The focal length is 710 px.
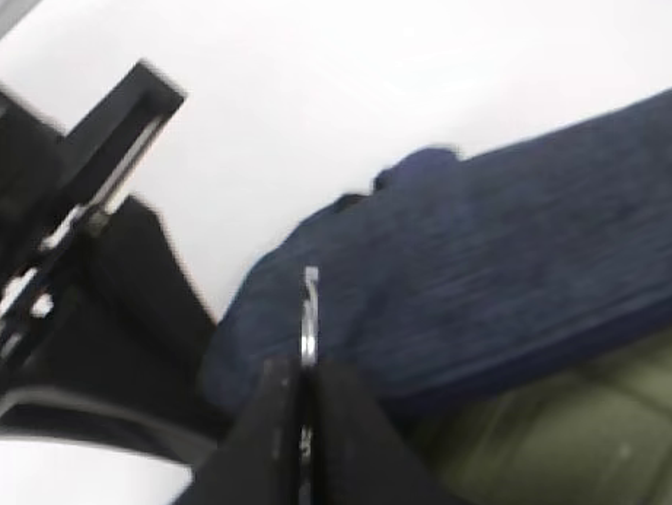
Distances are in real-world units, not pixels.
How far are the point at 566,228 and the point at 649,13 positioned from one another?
0.426 metres

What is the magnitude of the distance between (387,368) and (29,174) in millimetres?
102

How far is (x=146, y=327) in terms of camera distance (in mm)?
185

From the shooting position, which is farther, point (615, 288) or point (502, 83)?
point (502, 83)

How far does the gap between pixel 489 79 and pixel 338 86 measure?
10.0cm

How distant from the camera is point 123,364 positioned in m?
0.178

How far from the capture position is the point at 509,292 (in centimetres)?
15.1

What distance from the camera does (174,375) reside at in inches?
7.16

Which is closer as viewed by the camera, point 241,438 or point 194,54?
point 241,438

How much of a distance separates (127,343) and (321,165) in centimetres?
27.5

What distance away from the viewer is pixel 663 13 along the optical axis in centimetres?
51.2

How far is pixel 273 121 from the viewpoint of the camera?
0.467 metres

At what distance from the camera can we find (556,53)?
0.493 meters

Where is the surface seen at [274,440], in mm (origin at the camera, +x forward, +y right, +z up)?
(89, -8, -23)

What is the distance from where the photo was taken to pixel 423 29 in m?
0.516

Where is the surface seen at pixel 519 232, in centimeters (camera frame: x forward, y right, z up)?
(15.7, 4.0, 0.4)

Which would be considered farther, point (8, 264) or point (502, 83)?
point (502, 83)
